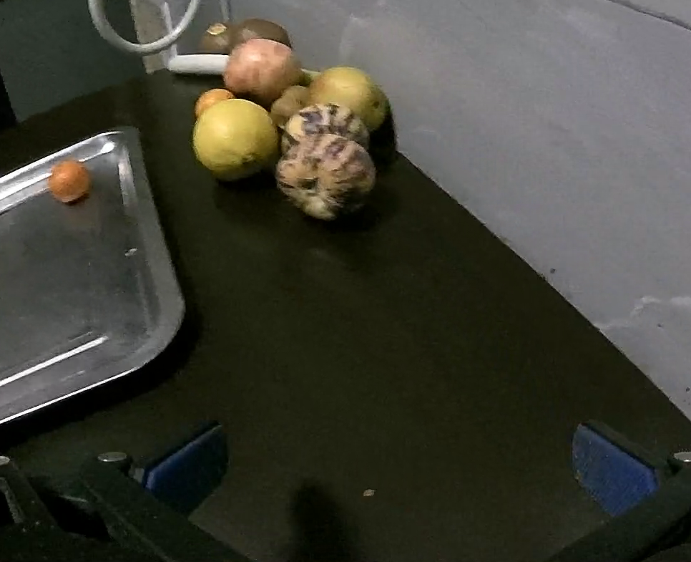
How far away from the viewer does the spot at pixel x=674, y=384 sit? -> roughly 195 millimetres
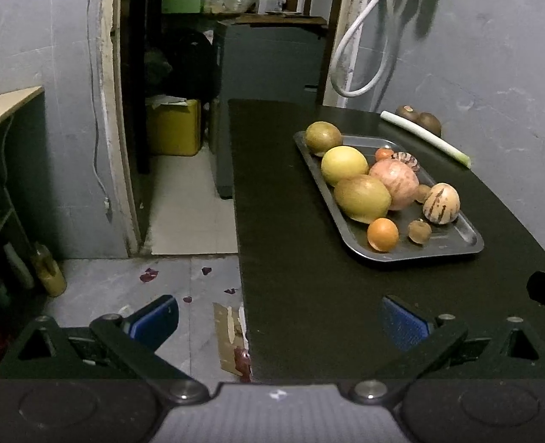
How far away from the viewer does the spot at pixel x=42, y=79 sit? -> roughly 709 millimetres
